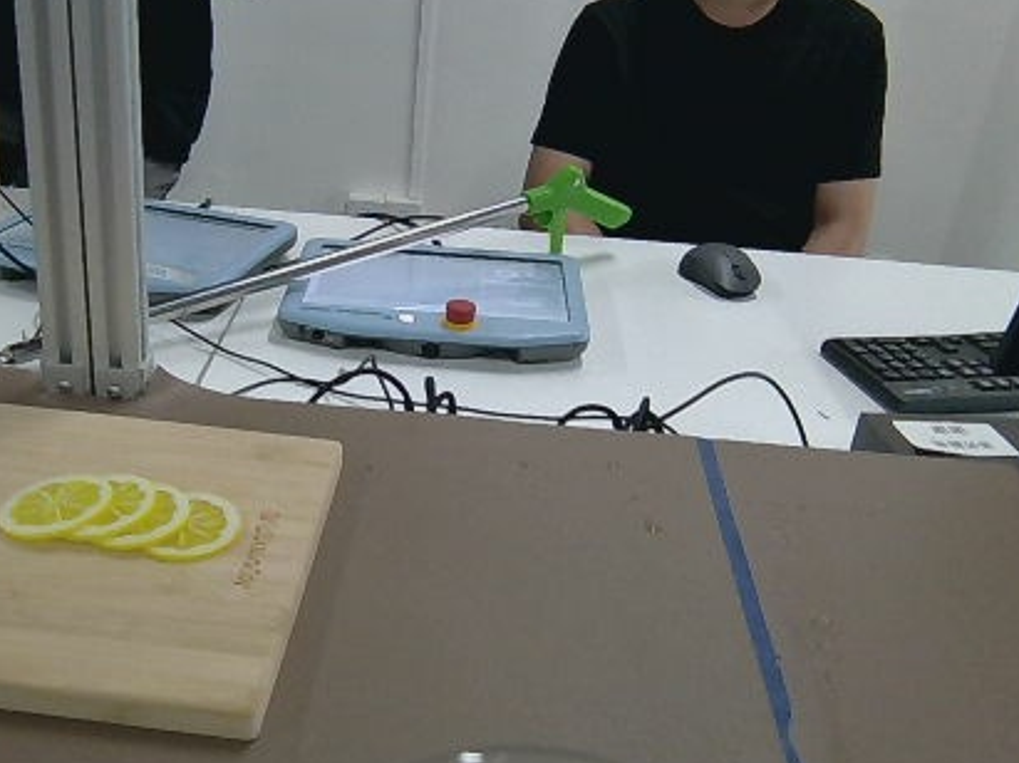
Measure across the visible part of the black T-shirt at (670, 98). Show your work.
Real size ≈ 46.5 cm
Edges: (550, 89), (881, 114)
Size in the image = √((881 - 550)² + (114 - 89)²) = 332 px
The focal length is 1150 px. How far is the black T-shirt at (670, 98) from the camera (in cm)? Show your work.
Distance = focal length × real size / size in the image = 1150 × 46.5 / 332 = 161.1 cm
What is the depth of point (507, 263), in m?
1.228
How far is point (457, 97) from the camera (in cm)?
256.5
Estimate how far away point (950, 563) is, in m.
0.655
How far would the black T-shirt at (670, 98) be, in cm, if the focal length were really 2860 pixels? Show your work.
Distance = focal length × real size / size in the image = 2860 × 46.5 / 332 = 400.6 cm
